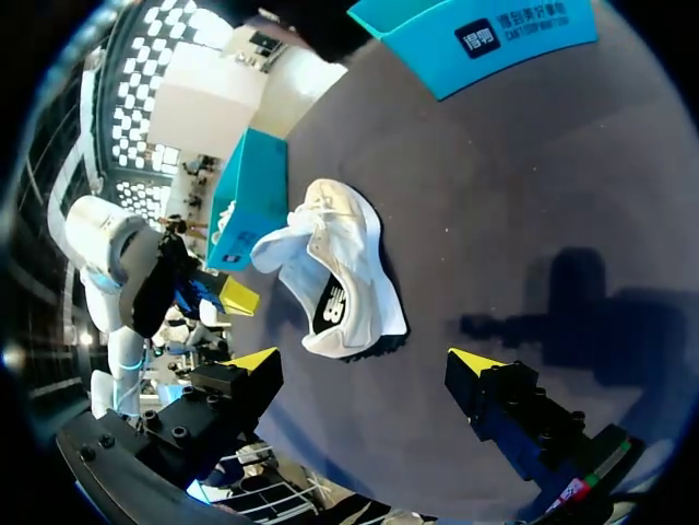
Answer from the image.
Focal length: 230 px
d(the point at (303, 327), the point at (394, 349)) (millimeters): 225
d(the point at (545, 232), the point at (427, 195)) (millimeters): 155
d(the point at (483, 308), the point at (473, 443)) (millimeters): 174
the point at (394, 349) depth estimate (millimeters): 295
